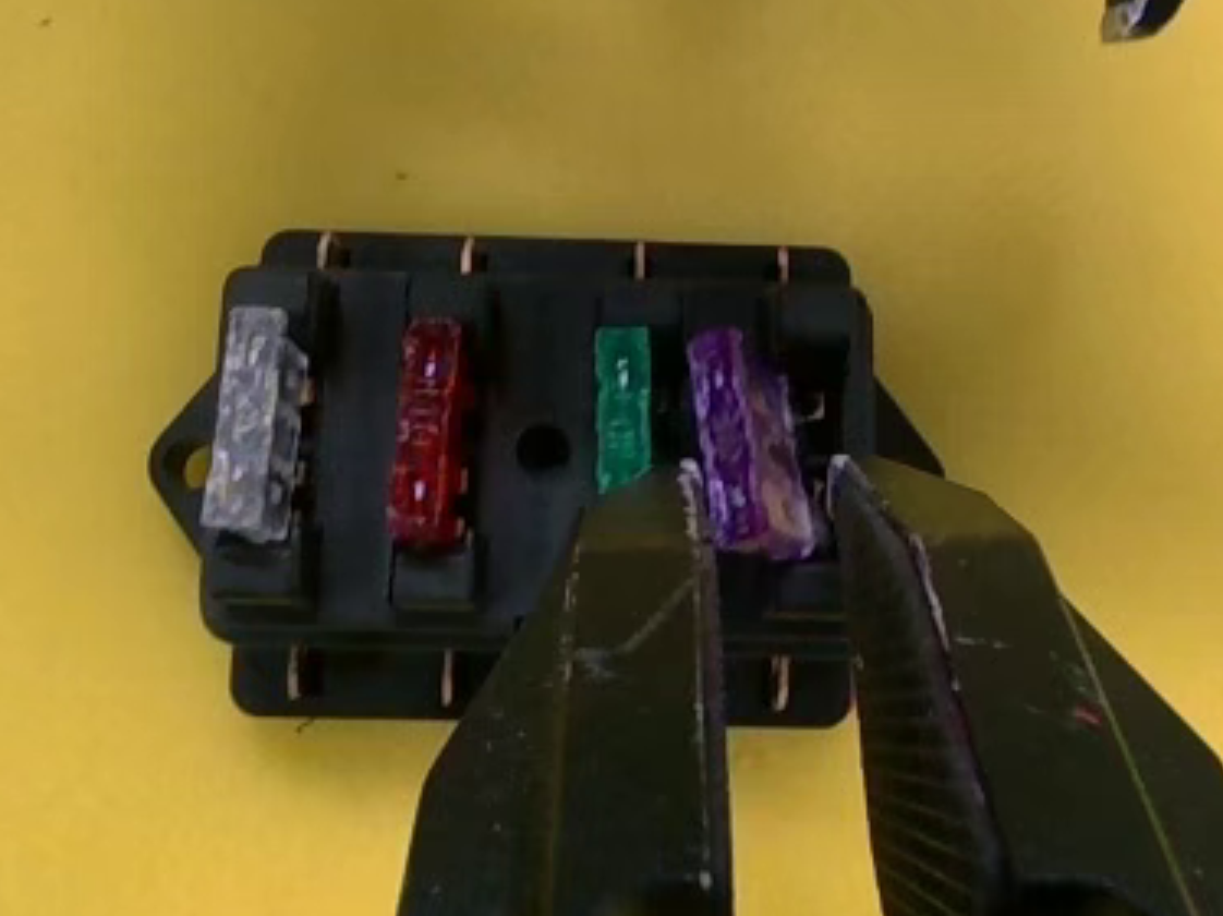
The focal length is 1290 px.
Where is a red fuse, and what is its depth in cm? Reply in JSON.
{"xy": [430, 430], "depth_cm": 12.1}
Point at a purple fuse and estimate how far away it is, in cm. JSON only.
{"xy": [737, 436], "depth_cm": 11.9}
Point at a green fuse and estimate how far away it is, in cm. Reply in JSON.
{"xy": [622, 404], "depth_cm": 12.4}
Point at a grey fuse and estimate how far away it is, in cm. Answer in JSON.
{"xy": [263, 423], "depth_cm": 11.6}
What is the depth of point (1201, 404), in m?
0.145
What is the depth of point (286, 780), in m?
0.132
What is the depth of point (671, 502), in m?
0.094
